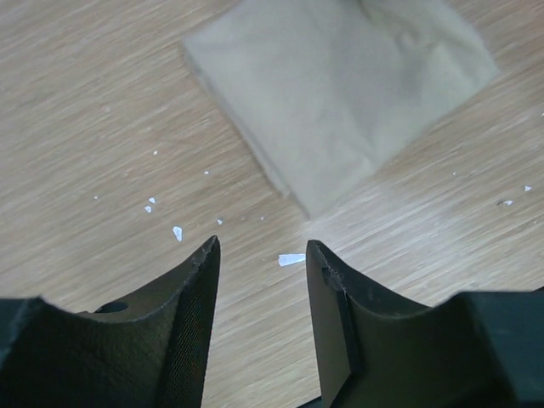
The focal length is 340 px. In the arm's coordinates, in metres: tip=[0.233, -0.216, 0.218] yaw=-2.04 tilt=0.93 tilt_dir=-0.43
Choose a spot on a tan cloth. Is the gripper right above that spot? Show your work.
Tan cloth: pixel (327, 84)
Where the gripper would land: (277, 233)
Error right in the image ≈ 0.055 m
Error up in the image ≈ 0.159 m
Image right, in the arm's axes = (cos(yaw), sin(yaw)) = (cos(-2.04), sin(-2.04)) = (-0.452, -0.892)
Image up, in the arm's axes = (-sin(yaw), cos(yaw)) = (0.892, -0.452)
Move = error right × image right + error up × image up = 0.055 × (-0.452, -0.892) + 0.159 × (0.892, -0.452) = (0.117, -0.121) m
Goal = tip + move = (0.233, -0.216) + (0.117, -0.121) = (0.350, -0.337) m
Length of the move = √(0.117² + (-0.121)²) = 0.168 m
Lined up (within 0.02 m)? 0.168 ≥ 0.02, so no
